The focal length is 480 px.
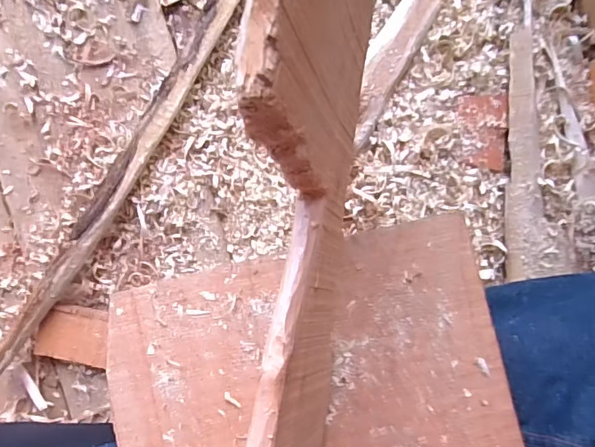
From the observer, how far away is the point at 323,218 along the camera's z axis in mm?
203

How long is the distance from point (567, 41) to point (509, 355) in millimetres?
288

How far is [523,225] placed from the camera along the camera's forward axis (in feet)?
1.306

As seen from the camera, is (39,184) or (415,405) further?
(39,184)

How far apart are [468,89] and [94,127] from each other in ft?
1.056

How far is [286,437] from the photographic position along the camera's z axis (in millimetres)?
180

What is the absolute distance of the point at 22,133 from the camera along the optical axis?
1.394ft

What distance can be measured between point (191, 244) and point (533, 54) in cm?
33.1

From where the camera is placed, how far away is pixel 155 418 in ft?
0.790

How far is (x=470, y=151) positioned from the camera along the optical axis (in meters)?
0.410

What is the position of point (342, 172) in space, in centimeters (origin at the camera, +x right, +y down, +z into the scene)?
(2.1, -2.2, 22.3)

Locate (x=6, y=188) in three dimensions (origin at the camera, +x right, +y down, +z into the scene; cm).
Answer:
(-25.3, -2.8, 42.4)

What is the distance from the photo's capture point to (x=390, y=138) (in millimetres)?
416

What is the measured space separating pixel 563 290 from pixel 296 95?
0.213 m

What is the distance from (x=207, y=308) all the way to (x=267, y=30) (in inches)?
6.12

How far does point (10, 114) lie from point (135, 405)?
0.309m

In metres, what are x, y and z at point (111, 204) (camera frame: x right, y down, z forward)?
(-0.153, -0.014, 0.401)

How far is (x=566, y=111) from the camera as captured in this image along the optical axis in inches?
15.94

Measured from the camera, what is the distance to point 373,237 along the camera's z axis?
248mm

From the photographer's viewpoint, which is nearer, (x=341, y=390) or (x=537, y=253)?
(x=341, y=390)

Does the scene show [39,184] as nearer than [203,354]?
No
